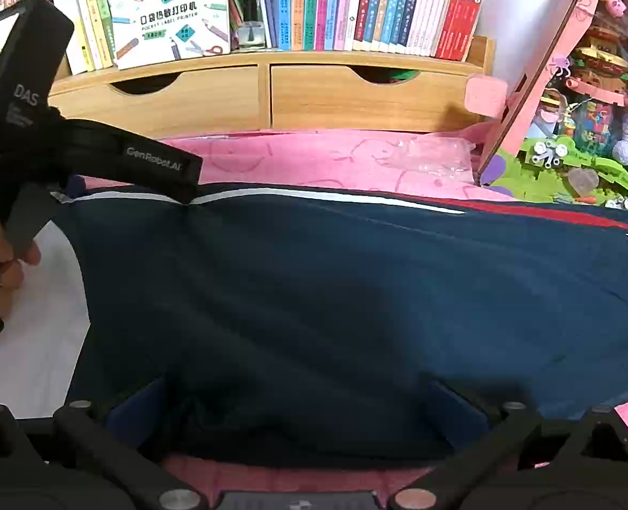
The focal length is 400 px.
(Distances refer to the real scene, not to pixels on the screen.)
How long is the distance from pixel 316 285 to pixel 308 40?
28.9 cm

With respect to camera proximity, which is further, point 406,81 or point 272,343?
point 406,81

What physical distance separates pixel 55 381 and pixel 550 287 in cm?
23.3

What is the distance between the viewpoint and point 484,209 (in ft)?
0.805

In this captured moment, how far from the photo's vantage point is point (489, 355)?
0.154 metres

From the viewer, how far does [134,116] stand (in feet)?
1.155

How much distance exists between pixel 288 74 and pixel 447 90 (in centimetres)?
16.1

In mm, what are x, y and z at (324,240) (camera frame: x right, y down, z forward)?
(5, -8, 209)

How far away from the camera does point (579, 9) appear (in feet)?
0.625

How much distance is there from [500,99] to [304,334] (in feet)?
0.869

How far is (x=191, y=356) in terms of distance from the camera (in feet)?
0.477

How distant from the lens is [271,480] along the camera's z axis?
115 mm

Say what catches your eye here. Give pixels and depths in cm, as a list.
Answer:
- navy garment [372,293]: 17.9 cm
- pink toy house [595,95]: 23.1 cm

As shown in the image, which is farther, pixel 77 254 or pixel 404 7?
pixel 404 7

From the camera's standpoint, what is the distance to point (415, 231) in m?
0.212

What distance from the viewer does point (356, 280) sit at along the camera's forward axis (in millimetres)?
185

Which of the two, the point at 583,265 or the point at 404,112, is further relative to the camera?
the point at 404,112

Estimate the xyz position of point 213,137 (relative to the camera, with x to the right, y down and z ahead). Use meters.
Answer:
(-0.095, -0.113, 0.368)
